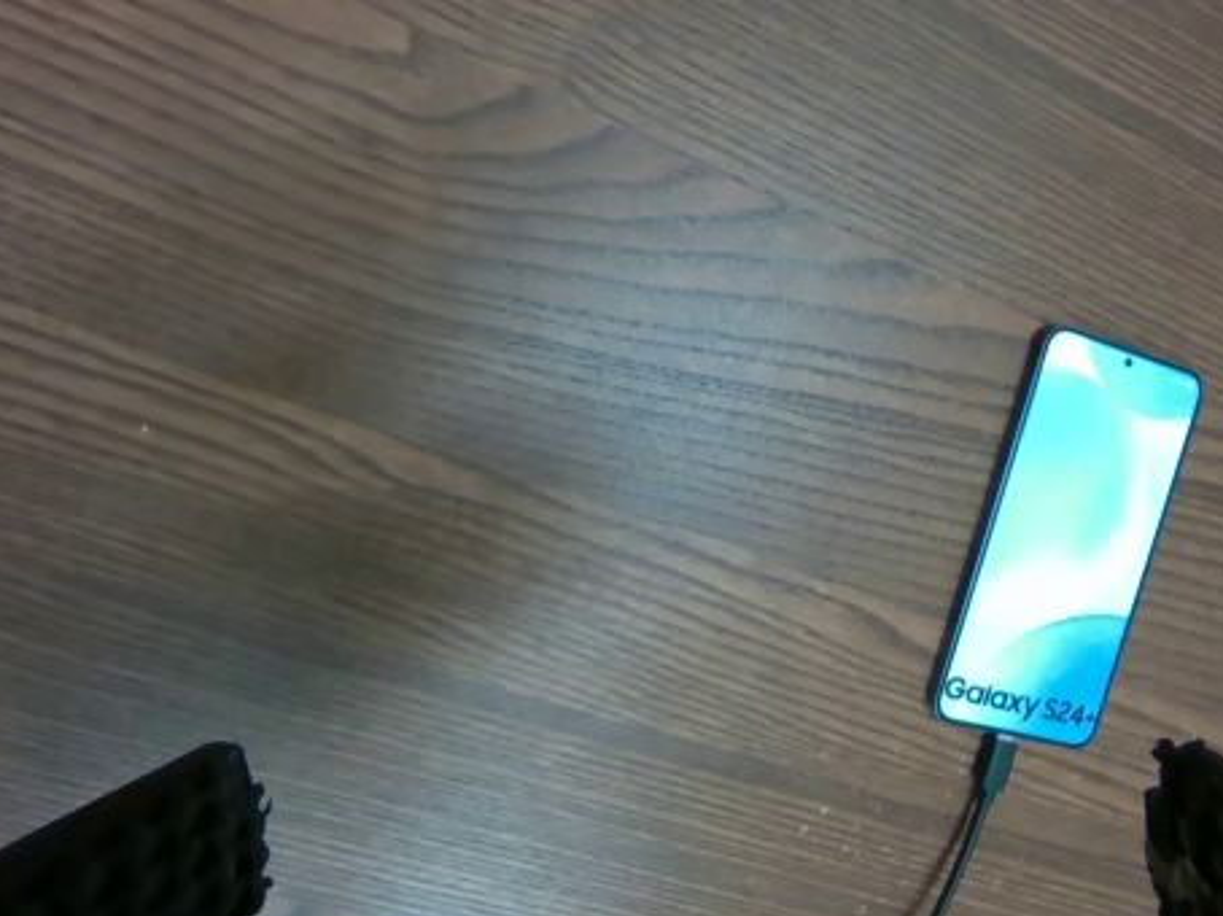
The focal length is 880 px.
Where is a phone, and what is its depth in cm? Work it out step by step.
Pixel: (1105, 416)
Edge pixels: (1005, 732), (1126, 349)
Size in pixels = √((1126 - 1005)² + (732 - 349)²) = 402 px
Physical size ≈ 15.6 cm
Depth = focal length × physical size / size in pixels = 880 × 15.6 / 402 = 34.1 cm
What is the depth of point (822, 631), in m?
0.330
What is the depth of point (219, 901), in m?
0.087
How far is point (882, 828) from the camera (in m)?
0.347
